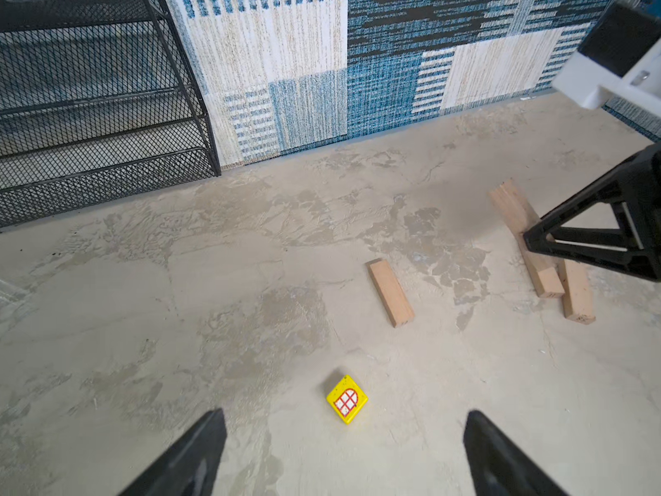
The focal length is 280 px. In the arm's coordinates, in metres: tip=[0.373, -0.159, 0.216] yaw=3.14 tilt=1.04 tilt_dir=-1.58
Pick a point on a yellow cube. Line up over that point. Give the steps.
Yellow cube: pixel (348, 398)
Spot straight below the gripper: (341, 420)
Error right in the image ≈ 0.006 m
Error up in the image ≈ 0.017 m
Image right, in the arm's axes = (cos(yaw), sin(yaw)) = (cos(3.14), sin(3.14)) = (-1.000, 0.002)
Image up, in the arm's axes = (-sin(yaw), cos(yaw)) = (-0.002, -1.000)
Move = error right * image right + error up * image up = 0.006 * (-1.000, 0.002) + 0.017 * (-0.002, -1.000) = (-0.006, -0.017) m
Goal = tip + move = (0.373, -0.159) + (-0.006, -0.017) = (0.367, -0.176) m
Length of the move = sqrt((-0.006)^2 + (-0.017)^2) = 0.018 m
Lined up to begin with (within 0.02 m)? 0.018 < 0.02, so yes
